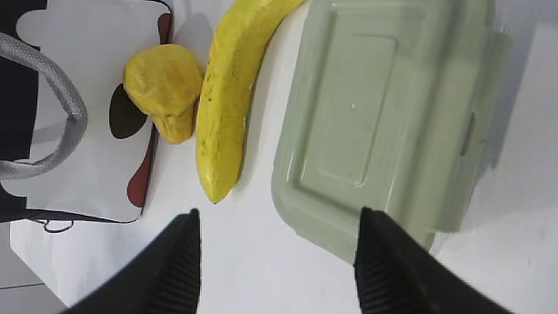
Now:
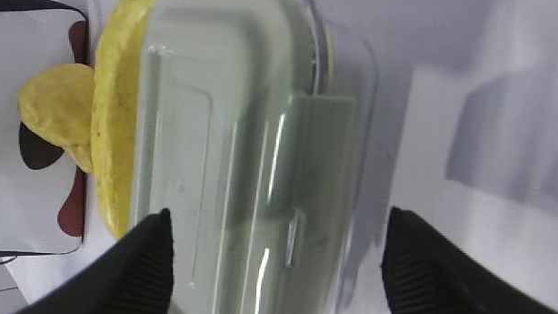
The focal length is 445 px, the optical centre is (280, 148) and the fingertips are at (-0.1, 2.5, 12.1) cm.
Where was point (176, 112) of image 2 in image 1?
[350, 56]
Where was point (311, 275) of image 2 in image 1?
[470, 166]
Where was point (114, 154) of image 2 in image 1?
[221, 117]
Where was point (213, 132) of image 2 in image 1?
[397, 64]
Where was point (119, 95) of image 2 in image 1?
[233, 67]
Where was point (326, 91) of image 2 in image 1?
[501, 31]
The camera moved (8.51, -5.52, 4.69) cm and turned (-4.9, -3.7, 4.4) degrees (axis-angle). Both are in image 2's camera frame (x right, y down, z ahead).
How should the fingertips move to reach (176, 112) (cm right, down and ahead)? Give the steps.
Same point in image 1: (350, 56)
Lens distortion: small
Corrected for the turn = (350, 56) rotated by (4.9, 3.7, -4.4) degrees = (373, 8)
Parallax in x = 373 - 176 = 197 px
Pixels from centre = 373 - 280 = 93 px
Depth = (focal length × move right - pixels from centre × move ahead) / parallax = (445 × 8.51 - 93 × 4.69) / 197 = (3786.95 - 436.17) / 197 = 3350.78 / 197 = 17.0 cm
Right of the camera = (x - centre x) × depth / focal length = (176 - 280) × 17.0 / 445 = -4.0 cm
Down from the camera = (y - centre y) × depth / focal length = (112 - 148) × 17.0 / 445 = -1.4 cm
From the fingertips = (right, down, depth) - fingertips = (-4.0, -1.4, 17.0) - (-0.1, 2.5, 12.1) = (-3.9, -3.9, 4.9) cm
Between the fingers? no
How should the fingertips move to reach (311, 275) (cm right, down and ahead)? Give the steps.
Same point in image 1: (470, 166)
Lens distortion: small
Corrected for the turn = (470, 166) rotated by (4.9, 3.7, -4.4) degrees = (505, 112)
Parallax in x = 505 - 311 = 194 px
Pixels from centre = 505 - 280 = 225 px
Depth = (focal length × move right - pixels from centre × move ahead) / parallax = (445 × 8.51 - 225 × 4.69) / 194 = (3786.95 - 1055.25) / 194 = 2731.7 / 194 = 14.1 cm
Right of the camera = (x - centre x) × depth / focal length = (311 - 280) × 14.1 / 445 = 1.0 cm
Down from the camera = (y - centre y) × depth / focal length = (275 - 148) × 14.1 / 445 = 4.0 cm
From the fingertips = (right, down, depth) - fingertips = (1.0, 4.0, 14.1) - (-0.1, 2.5, 12.1) = (1.1, 1.5, 2.0) cm
Between the fingers? no
